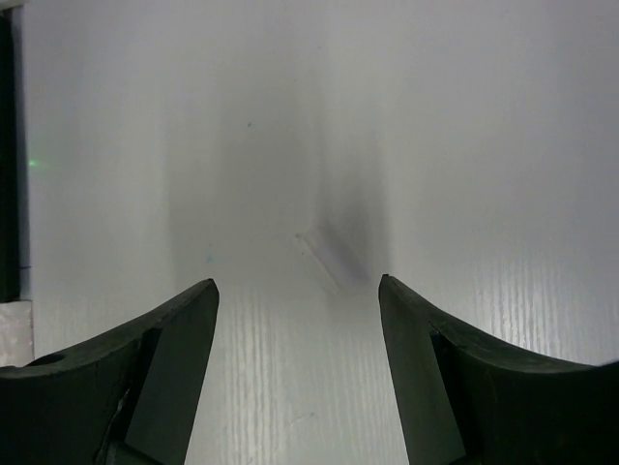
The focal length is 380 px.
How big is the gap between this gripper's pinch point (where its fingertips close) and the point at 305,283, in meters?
0.06

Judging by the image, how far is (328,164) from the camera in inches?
8.31

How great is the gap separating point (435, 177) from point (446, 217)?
21 millimetres

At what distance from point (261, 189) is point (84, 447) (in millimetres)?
167

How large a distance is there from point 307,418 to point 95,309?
0.15 metres

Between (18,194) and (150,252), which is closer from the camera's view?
(150,252)

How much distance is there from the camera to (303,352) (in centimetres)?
21.2

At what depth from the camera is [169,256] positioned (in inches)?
9.11

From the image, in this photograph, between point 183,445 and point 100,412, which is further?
point 183,445

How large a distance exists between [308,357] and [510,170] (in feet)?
0.47

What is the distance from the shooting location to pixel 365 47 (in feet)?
0.68

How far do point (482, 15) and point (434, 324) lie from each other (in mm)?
178

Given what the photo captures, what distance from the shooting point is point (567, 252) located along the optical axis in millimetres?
184

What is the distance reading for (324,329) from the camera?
0.688 ft

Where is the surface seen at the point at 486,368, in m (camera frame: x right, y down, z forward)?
(0.028, 0.022, 0.061)

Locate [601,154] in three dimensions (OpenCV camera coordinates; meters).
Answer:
(0.139, -0.039, 0.182)

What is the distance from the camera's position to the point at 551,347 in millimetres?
185

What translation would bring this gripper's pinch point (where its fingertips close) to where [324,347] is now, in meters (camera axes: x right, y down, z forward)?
(0.012, 0.042, 0.060)

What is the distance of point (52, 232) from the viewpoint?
0.822ft

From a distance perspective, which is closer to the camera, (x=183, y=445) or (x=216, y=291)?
(x=183, y=445)

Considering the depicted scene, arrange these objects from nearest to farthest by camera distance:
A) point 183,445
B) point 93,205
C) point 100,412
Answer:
point 100,412
point 183,445
point 93,205

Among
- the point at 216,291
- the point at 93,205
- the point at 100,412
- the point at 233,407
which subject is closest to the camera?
the point at 100,412

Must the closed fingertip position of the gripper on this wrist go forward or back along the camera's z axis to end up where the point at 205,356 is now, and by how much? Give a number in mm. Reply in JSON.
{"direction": "back", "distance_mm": 19}

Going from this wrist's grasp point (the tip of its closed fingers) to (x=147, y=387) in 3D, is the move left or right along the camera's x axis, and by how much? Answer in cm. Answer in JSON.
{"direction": "left", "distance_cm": 3.1}

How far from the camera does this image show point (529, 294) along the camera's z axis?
188mm

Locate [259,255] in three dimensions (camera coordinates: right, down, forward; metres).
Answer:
(-0.029, 0.011, 0.219)
